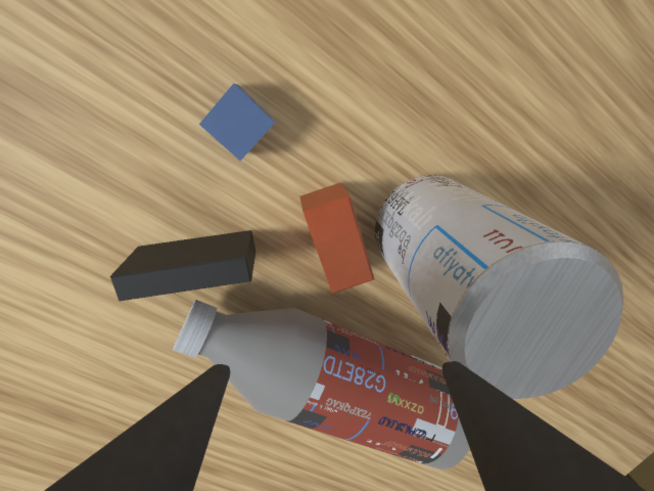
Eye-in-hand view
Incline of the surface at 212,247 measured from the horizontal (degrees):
90°
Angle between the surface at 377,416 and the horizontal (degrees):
13°
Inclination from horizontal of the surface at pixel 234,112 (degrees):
0°
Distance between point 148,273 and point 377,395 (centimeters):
14.1 centimetres
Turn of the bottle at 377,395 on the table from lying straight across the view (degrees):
29°
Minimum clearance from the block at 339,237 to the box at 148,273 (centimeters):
3.5 centimetres
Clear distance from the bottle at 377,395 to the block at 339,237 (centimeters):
2.2 centimetres
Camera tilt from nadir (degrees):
22°
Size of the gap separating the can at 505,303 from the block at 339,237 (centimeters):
1.0 centimetres
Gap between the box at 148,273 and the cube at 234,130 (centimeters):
4.6 centimetres
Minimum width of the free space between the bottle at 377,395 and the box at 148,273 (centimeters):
1.3 centimetres
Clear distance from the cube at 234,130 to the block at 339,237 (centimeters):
4.0 centimetres
